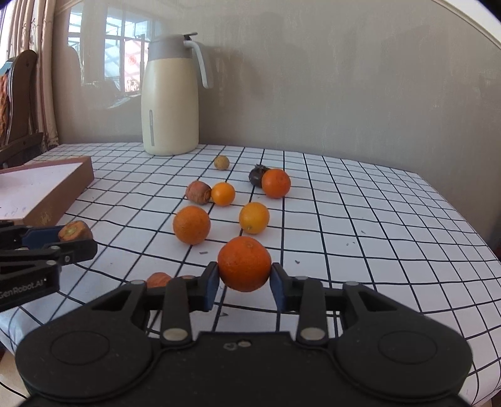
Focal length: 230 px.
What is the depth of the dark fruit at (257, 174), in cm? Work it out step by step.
True span ~ 3.6 cm
Opposite edges: (253, 185), (261, 165)
Apparent span = sqrt((261 - 253)**2 + (185 - 165)**2) = 22 px
Distance = focal length * true span / apparent span = 230 * 3.6 / 22 = 37.6 cm
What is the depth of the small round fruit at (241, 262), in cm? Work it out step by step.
True span ~ 3.3 cm
Opposite edges: (224, 245), (263, 284)
Apparent span = sqrt((263 - 224)**2 + (284 - 245)**2) = 55 px
Distance = focal length * true span / apparent span = 230 * 3.3 / 55 = 13.8 cm
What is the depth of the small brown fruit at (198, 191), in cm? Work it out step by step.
True span ~ 3.5 cm
Opposite edges: (187, 187), (210, 197)
Apparent span = sqrt((210 - 187)**2 + (197 - 187)**2) = 25 px
Distance = focal length * true span / apparent span = 230 * 3.5 / 25 = 32.2 cm
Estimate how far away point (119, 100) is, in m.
0.579
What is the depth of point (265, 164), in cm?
47.0
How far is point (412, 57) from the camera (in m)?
0.385
